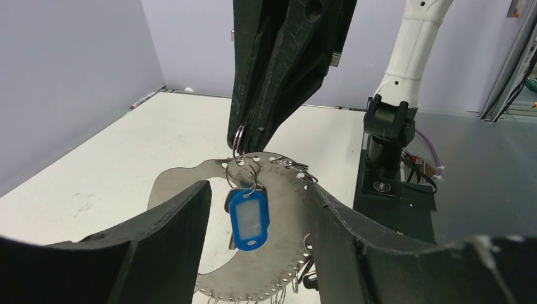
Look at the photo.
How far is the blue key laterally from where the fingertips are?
left by 0.005 metres

